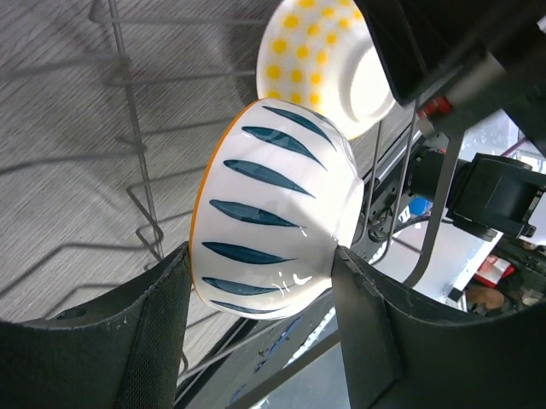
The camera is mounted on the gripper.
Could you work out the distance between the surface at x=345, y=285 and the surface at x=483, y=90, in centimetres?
approx. 8.2 centimetres

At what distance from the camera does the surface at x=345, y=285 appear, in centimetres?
approx. 12.3 centimetres

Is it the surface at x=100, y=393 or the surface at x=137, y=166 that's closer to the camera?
the surface at x=100, y=393

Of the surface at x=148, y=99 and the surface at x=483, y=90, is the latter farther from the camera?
nope

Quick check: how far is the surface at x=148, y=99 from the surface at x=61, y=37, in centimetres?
approx. 5.4 centimetres

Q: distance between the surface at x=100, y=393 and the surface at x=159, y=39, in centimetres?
approx. 20.0 centimetres

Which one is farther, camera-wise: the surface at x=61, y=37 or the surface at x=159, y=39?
the surface at x=159, y=39

